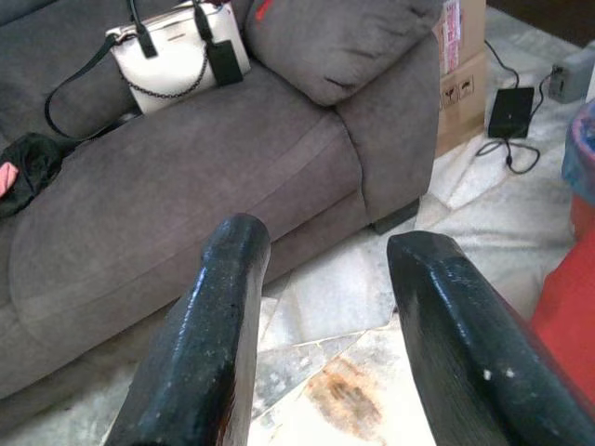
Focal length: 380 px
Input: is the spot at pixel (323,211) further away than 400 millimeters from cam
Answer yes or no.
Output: Yes
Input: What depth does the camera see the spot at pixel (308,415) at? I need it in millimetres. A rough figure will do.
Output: 732
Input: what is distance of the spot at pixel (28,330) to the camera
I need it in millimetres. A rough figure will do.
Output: 662
